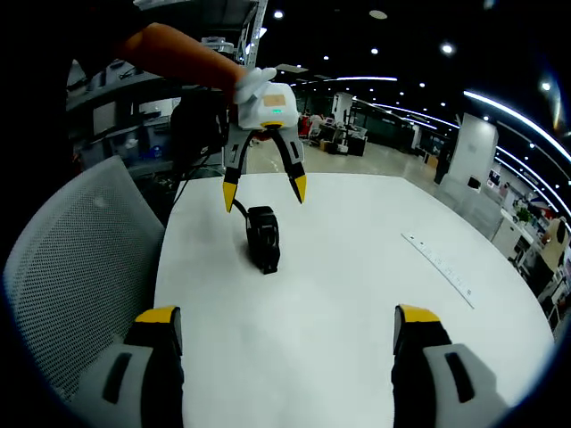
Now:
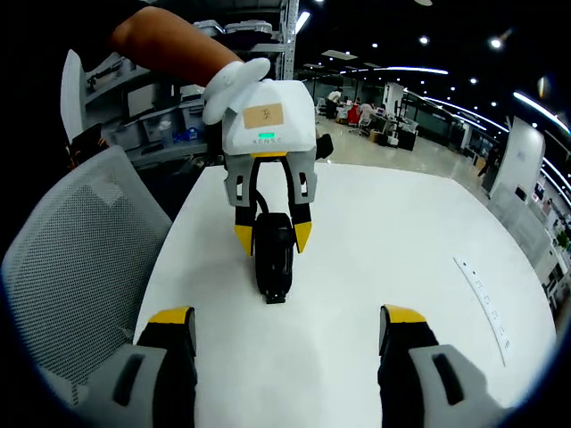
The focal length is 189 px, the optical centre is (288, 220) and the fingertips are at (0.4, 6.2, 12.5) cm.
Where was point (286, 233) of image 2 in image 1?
[272, 218]
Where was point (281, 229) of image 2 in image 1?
[267, 215]
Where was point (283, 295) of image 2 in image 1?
[275, 267]
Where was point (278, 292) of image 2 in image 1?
[271, 264]
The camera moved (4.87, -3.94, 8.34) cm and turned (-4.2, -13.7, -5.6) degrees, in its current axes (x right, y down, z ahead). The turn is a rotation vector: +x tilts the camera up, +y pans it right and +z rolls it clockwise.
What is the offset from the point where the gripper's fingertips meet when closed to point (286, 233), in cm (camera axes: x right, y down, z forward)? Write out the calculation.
In image 1: (272, 218)
Lens distortion: small
Corrected for the turn = (272, 218) rotated by (4.2, 13.7, 5.6) degrees = (318, 205)
Parallax in x = 318 - 286 = 32 px
Pixels from centre = 318 - 288 = 30 px
Depth = (focal length * move right - pixels from centre * move ahead) / parallax = (189 * 4.87 - 30 * 8.34) / 32 = (920.43 - 250.2) / 32 = 670.23 / 32 = 20.9 cm
Right of the camera = (x - centre x) * depth / focal length = (286 - 288) * 20.9 / 189 = -0.2 cm
Down from the camera = (y - centre y) * depth / focal length = (233 - 220) * 20.9 / 189 = 1.4 cm
Offset = (right, down, depth) - fingertips = (-0.2, 1.4, 20.9) - (0.4, 6.2, 12.5) = (-0.6, -4.8, 8.4) cm
Is that point where the fingertips would close? no
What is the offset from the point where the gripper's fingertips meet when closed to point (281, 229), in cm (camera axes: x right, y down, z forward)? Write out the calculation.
In image 1: (267, 215)
Lens distortion: small
Corrected for the turn = (267, 215) rotated by (4.2, 13.7, 5.6) degrees = (314, 201)
Parallax in x = 314 - 281 = 33 px
Pixels from centre = 314 - 288 = 26 px
Depth = (focal length * move right - pixels from centre * move ahead) / parallax = (189 * 4.87 - 26 * 8.34) / 33 = (920.43 - 216.84) / 33 = 703.59 / 33 = 21.3 cm
Right of the camera = (x - centre x) * depth / focal length = (281 - 288) * 21.3 / 189 = -0.8 cm
Down from the camera = (y - centre y) * depth / focal length = (229 - 220) * 21.3 / 189 = 1.0 cm
Offset = (right, down, depth) - fingertips = (-0.8, 1.0, 21.3) - (0.4, 6.2, 12.5) = (-1.2, -5.2, 8.8) cm
Is that point where the fingertips would close? no
